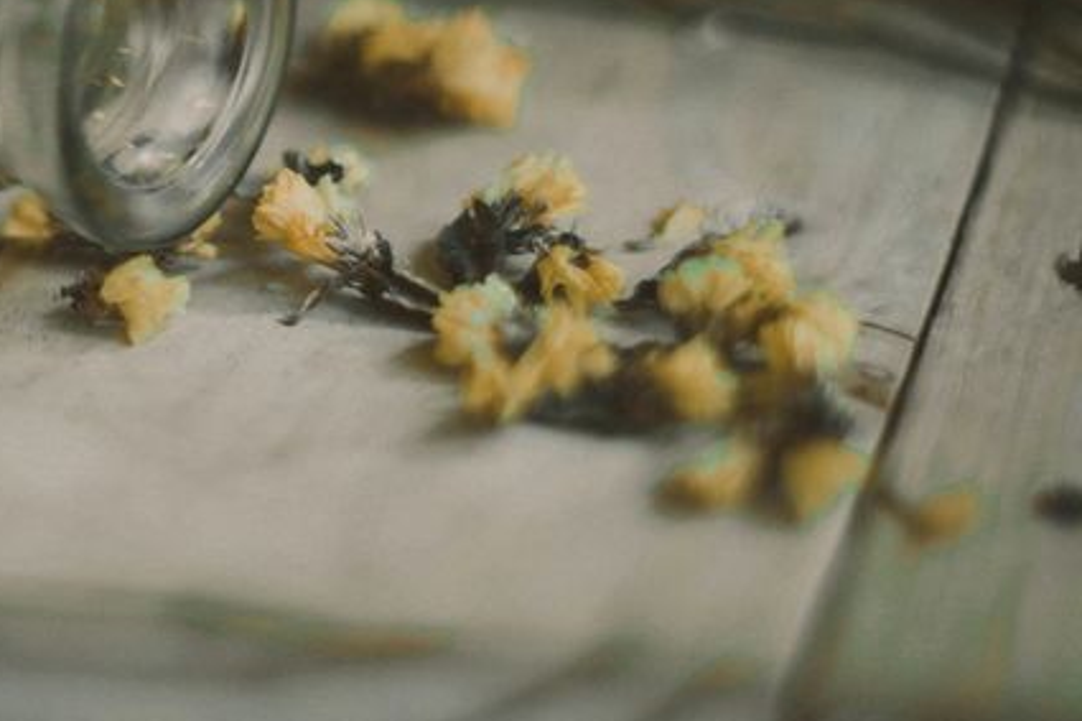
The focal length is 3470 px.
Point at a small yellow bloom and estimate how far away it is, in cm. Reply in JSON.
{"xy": [716, 294], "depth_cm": 29.7}
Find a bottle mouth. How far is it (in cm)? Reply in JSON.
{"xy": [118, 26], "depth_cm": 31.6}
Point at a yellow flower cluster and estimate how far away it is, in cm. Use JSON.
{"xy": [423, 59], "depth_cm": 33.9}
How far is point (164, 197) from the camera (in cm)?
30.2
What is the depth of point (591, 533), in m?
0.277
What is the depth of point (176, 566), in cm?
27.5
